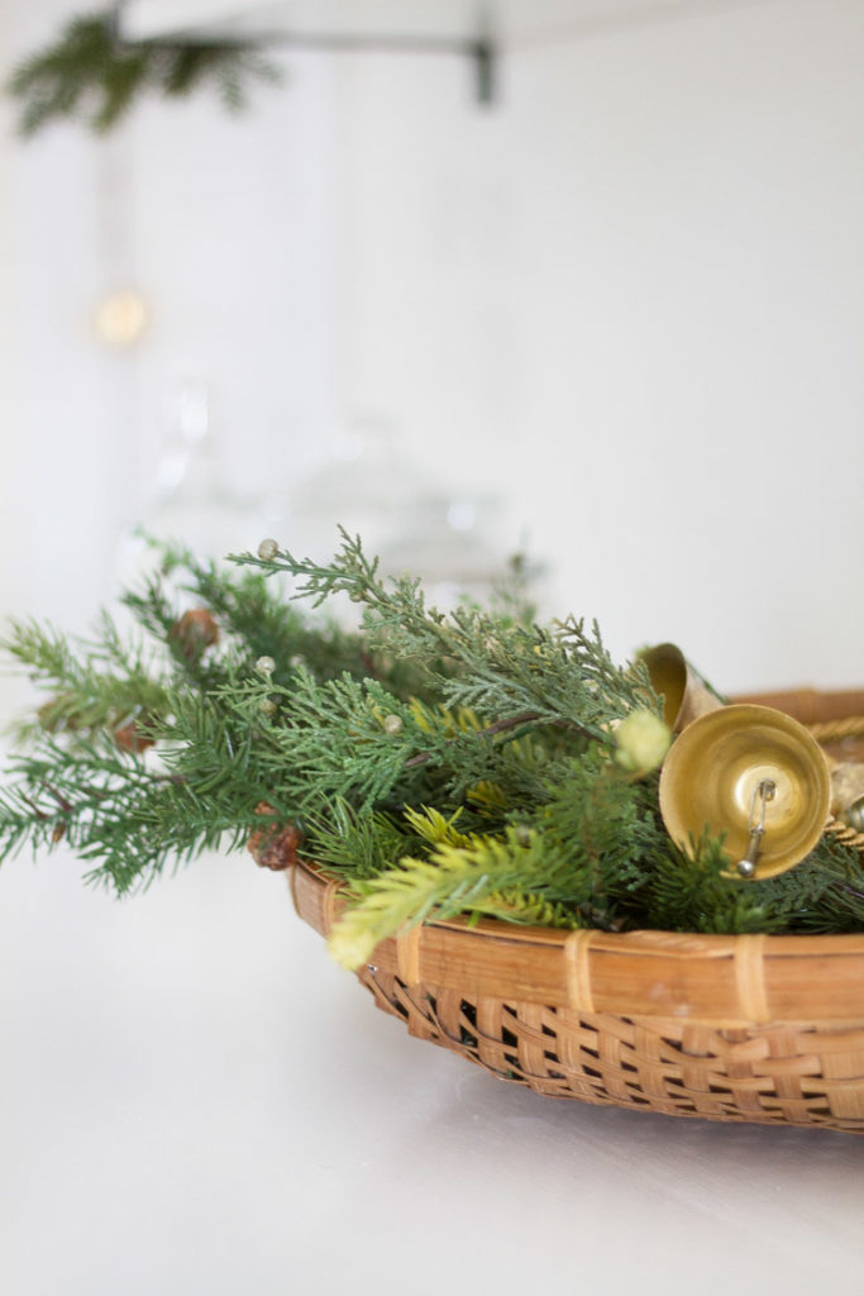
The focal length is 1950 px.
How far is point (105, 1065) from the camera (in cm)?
58.2
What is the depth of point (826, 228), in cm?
114.1
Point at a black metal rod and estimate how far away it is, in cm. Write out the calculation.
Position in the image: (358, 44)
Edges: (117, 23), (495, 60)
Size in the image = √((495 - 117)² + (60 - 23)²) = 380 px
Real size ≈ 24.2 cm
Depth = focal length × real size / size in the image = 1950 × 24.2 / 380 = 124.2 cm
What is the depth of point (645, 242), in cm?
125.0
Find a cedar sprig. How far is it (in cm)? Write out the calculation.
Position in the image: (127, 72)
Edges: (10, 84), (277, 67)
Size in the image = √((277 - 10)² + (84 - 67)²) = 268 px
Real size ≈ 16.7 cm
Depth = focal length × real size / size in the image = 1950 × 16.7 / 268 = 121.5 cm
